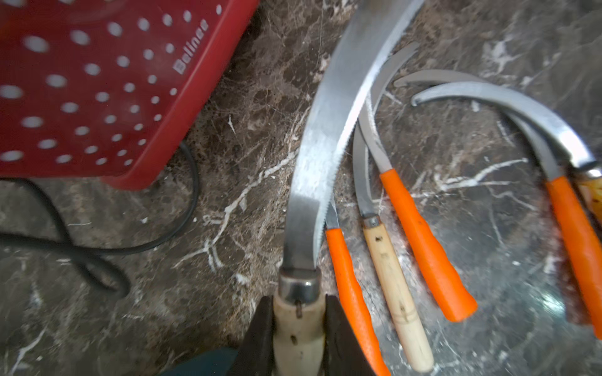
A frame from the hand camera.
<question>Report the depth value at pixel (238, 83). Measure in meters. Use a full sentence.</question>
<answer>The distance from the camera to pixel (238, 83) is 0.213 meters.</answer>
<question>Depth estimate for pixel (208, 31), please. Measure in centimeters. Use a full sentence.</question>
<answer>The z-distance from the camera to pixel (208, 31) is 16.8 centimeters.</answer>
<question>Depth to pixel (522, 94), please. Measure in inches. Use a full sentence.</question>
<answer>From where the picture was taken, pixel (522, 94) is about 7.4 inches away.</answer>
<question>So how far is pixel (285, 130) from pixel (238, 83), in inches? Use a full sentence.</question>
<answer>As the crow flies, pixel (285, 130) to pixel (238, 83) is 2.6 inches.</answer>
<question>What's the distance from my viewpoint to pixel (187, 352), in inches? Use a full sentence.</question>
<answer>The distance from the camera to pixel (187, 352) is 9.1 inches.</answer>
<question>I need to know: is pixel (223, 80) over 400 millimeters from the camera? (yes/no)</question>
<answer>No</answer>
